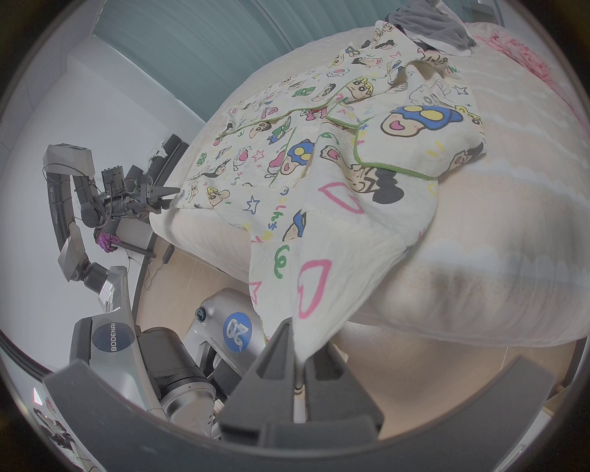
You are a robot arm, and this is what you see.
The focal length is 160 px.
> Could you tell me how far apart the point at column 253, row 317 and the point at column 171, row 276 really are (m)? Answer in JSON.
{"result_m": 1.312}
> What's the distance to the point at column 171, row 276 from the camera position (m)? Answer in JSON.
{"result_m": 1.172}
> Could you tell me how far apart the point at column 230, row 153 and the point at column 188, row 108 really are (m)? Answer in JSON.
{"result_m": 2.446}
